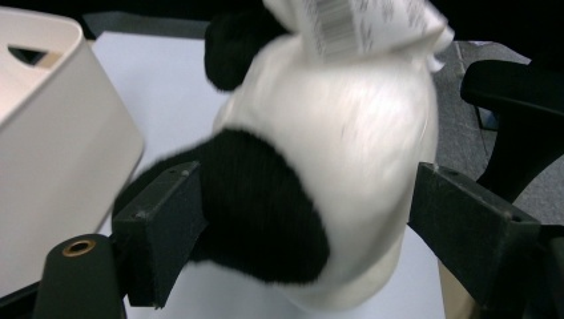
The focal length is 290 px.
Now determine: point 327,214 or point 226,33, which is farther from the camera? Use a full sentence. Of point 327,214 and point 226,33, the more distant from the viewpoint is point 226,33.
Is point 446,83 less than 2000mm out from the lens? Yes
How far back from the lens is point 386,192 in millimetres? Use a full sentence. The camera depth at point 386,192 is 122mm.
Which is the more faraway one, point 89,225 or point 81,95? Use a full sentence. Comparing point 81,95 and point 89,225, the more distant object is point 89,225.
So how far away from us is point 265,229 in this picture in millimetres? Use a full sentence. The distance from the camera to point 265,229 comes out to 123mm.
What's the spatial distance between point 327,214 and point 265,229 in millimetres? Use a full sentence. The actual distance between point 327,214 and point 265,229 is close to 28mm.
